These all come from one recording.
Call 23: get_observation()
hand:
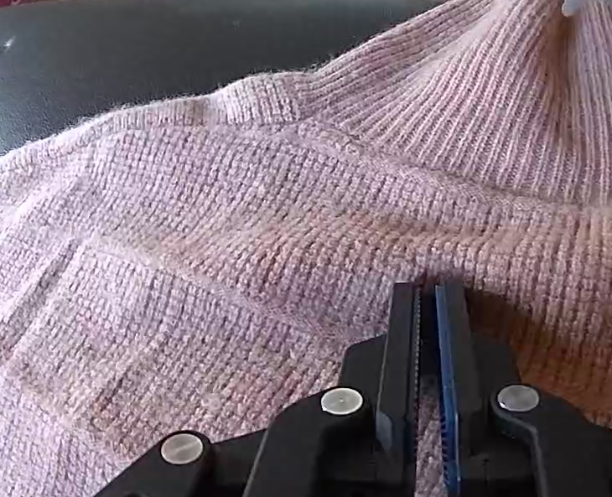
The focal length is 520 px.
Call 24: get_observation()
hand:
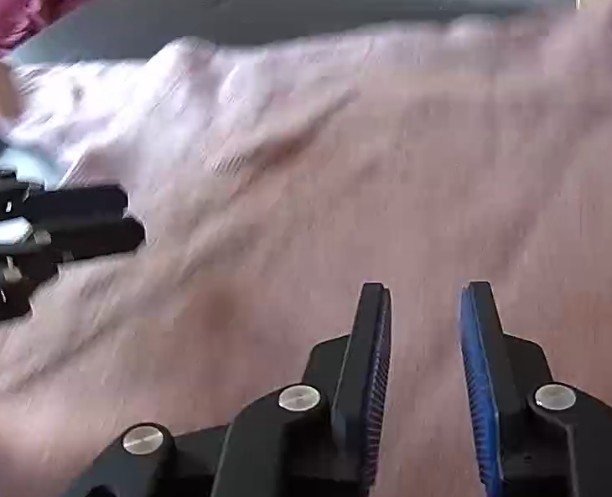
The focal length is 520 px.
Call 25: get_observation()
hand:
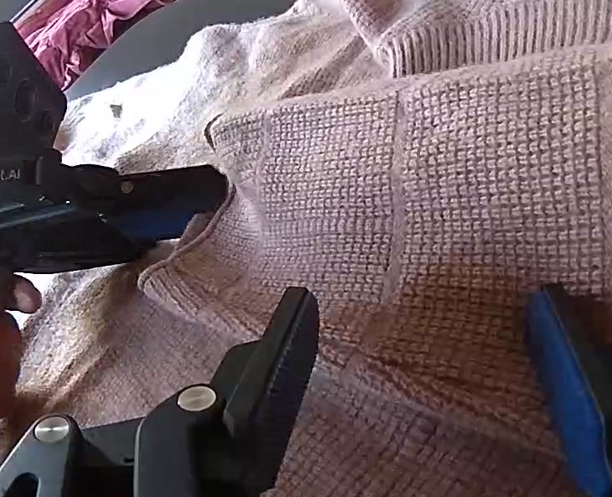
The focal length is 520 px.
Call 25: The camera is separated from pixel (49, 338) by 24.9 cm.
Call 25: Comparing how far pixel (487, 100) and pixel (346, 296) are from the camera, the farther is pixel (346, 296).
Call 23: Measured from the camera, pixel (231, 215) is 16.2 cm away.
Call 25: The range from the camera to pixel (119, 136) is 39.0 cm.
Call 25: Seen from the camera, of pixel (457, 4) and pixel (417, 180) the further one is pixel (457, 4).
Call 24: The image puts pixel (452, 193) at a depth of 23.1 cm.
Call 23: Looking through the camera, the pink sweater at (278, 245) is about 14.8 cm away.
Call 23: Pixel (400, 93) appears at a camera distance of 16.5 cm.
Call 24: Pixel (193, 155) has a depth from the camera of 29.7 cm.
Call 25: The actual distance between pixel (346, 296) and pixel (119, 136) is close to 30.9 cm.
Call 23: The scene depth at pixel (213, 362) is 14.0 cm.
